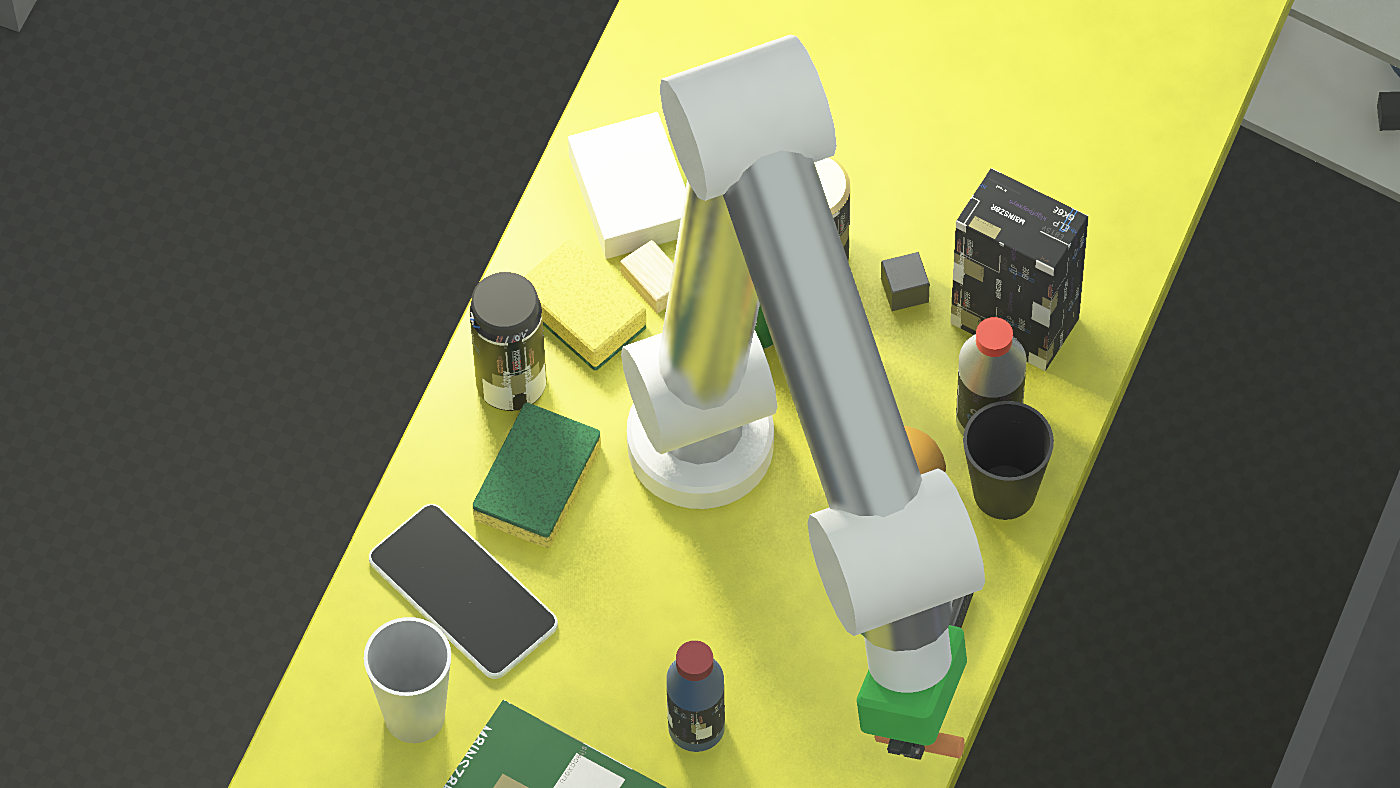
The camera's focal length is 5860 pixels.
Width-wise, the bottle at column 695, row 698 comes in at 5cm.
